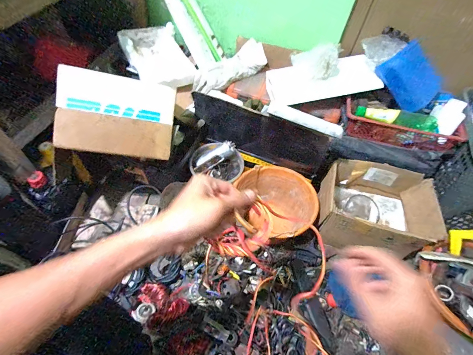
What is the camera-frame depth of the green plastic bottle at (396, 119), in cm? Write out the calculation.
Edges: (355, 109), (438, 125)
True size across the view ~ 25.4 cm
Apparent size = sqrt((438 - 355)**2 + (125 - 109)**2) = 85 px
Focal length ~ 260 px
Distance from the camera = focal length * true size / apparent size = 260 * 25.4 / 85 = 77.7 cm
